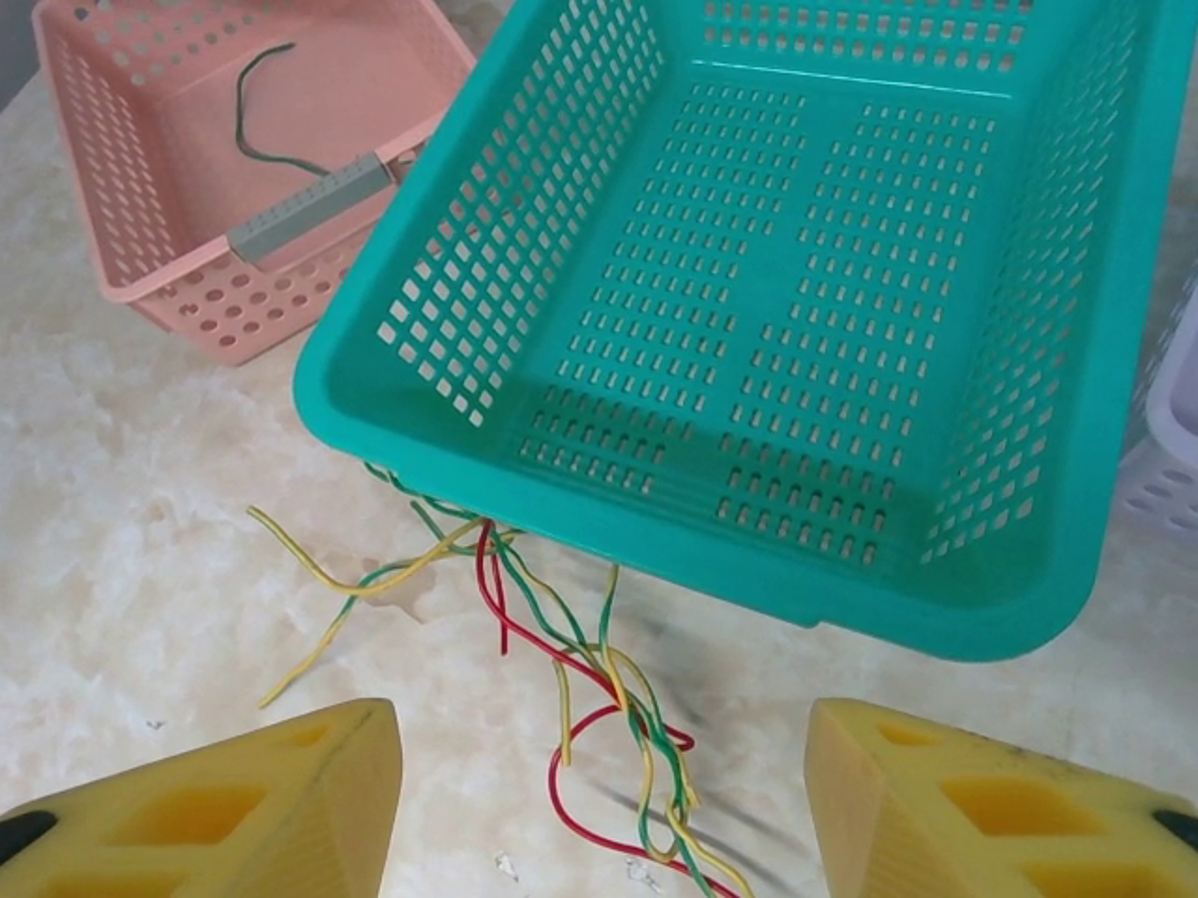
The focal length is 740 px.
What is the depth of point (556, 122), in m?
0.355
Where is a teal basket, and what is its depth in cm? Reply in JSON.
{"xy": [751, 300], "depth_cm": 36.2}
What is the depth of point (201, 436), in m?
0.401
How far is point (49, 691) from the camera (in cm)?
35.4
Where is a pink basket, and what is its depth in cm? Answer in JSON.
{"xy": [231, 247], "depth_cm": 33.6}
